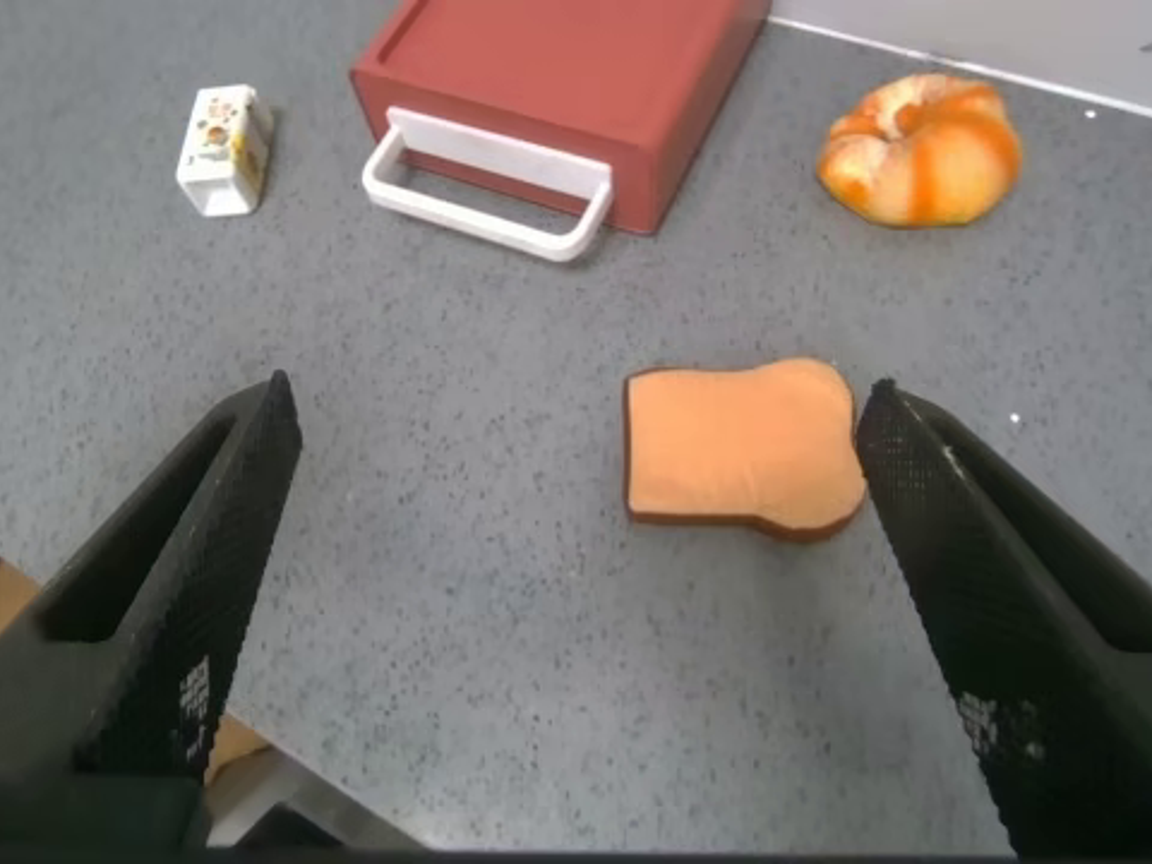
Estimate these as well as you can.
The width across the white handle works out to 6 centimeters.
